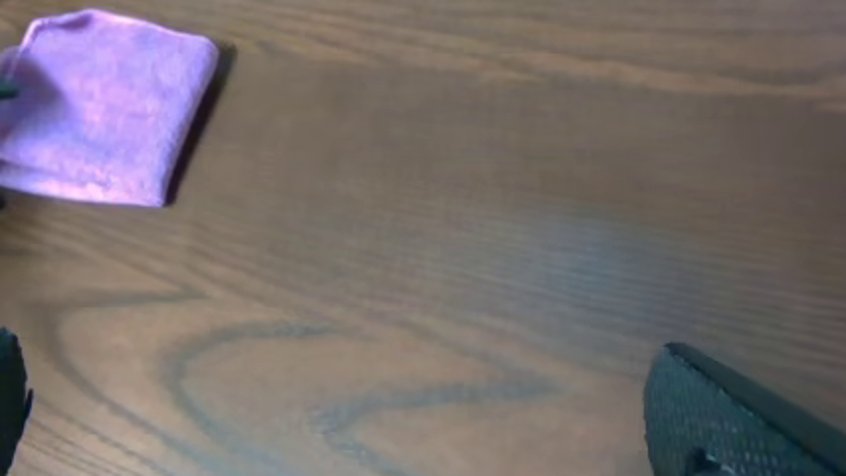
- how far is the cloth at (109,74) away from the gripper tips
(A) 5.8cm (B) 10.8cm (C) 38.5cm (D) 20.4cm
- (C) 38.5cm
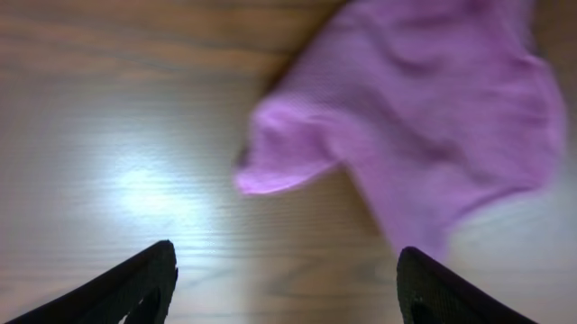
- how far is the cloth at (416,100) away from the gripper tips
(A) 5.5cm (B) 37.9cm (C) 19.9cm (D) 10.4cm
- (C) 19.9cm
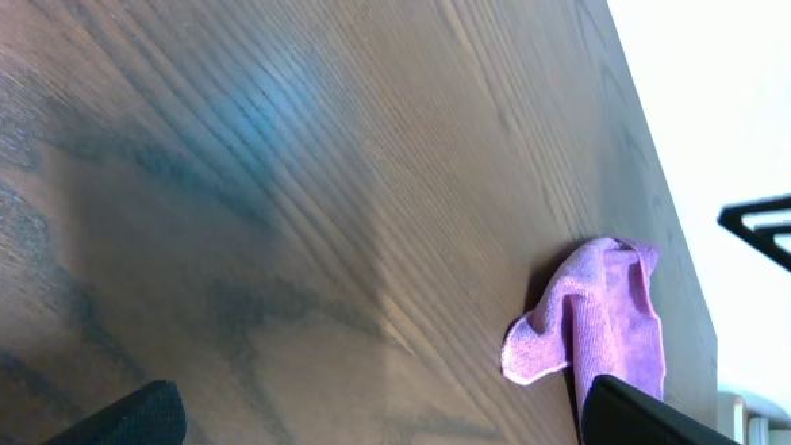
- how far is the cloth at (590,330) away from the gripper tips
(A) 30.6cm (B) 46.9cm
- (A) 30.6cm
